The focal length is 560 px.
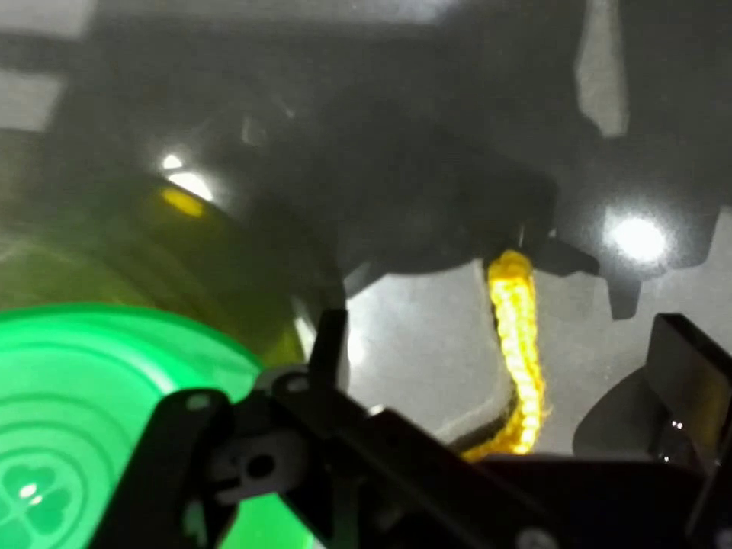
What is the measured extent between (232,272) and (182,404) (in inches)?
2.17

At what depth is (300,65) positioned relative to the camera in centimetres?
13.8

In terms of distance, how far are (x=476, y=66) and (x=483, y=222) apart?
0.136 feet

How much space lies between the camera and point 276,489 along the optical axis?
0.384 ft

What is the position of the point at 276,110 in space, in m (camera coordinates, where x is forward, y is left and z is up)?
(0.141, 0.022, 0.041)

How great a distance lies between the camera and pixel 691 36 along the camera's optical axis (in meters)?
0.143

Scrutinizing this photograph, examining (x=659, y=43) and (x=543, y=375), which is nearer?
(x=659, y=43)

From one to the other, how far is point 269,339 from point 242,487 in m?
0.056

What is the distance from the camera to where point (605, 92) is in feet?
0.482

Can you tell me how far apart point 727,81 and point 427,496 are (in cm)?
14.2

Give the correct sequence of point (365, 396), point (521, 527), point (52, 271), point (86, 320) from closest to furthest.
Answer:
point (521, 527), point (86, 320), point (52, 271), point (365, 396)

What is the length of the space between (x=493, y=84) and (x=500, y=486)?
104 mm

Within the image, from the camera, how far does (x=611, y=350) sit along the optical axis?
17.7 cm

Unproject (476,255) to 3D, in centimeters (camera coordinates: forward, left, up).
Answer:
(16.0, -3.2, 0.5)

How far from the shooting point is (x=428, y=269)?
16.1cm

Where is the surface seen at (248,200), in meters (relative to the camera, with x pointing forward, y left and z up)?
(0.149, 0.031, 0.019)

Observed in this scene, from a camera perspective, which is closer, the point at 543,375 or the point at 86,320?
the point at 86,320

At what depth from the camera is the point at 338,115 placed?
14.3cm

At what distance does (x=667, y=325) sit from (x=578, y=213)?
3.9 cm

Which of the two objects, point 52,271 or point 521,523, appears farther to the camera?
point 52,271

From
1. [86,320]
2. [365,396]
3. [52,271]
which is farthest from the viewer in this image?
[365,396]

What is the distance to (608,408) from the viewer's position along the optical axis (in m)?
0.186

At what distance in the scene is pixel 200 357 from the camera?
0.136m
